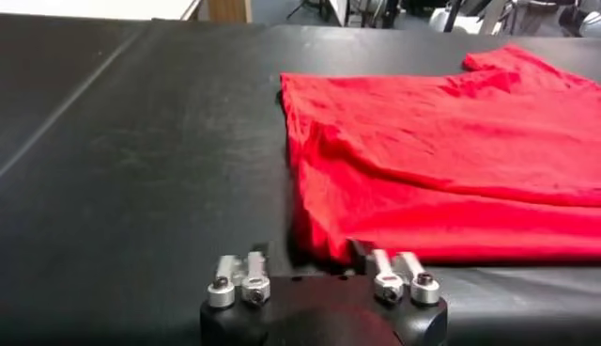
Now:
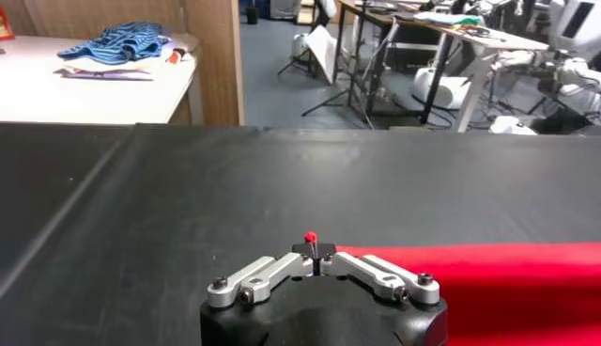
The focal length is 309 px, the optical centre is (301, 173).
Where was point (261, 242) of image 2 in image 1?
[267, 96]
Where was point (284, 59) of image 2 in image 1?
[294, 3]
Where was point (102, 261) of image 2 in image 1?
[134, 103]
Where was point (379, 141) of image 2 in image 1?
[380, 36]
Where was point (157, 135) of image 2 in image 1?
[172, 28]
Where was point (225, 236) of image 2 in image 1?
[236, 92]
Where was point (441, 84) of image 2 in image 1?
[457, 23]
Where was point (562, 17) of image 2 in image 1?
out of view
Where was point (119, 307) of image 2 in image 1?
[151, 128]
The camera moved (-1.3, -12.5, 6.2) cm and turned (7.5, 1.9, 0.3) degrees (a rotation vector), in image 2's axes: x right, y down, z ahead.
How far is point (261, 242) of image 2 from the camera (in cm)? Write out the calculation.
In image 1: (267, 96)
Lens distortion: small
Without the rotation = (267, 96) rotated by (-7.5, -1.9, -0.3) degrees = (257, 138)
Parallax in y = 138 - 242 = -104 px
Pixels from centre = 138 - 173 = -35 px
Depth = (focal length * move down - pixels from centre * move ahead) / parallax = (309 * (-12.5) - (-35) * 6.2) / (-104) = (-3862.5 - (-217)) / (-104) = -3645.5 / (-104) = 35.1 cm
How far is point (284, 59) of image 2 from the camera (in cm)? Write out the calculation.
In image 1: (294, 3)
Lens distortion: small
Without the rotation = (294, 3) rotated by (-7.5, -1.9, -0.3) degrees = (284, 52)
Parallax in y = 52 - 59 = -7 px, too small to triangulate
Estimated depth ≈ 369.6 cm
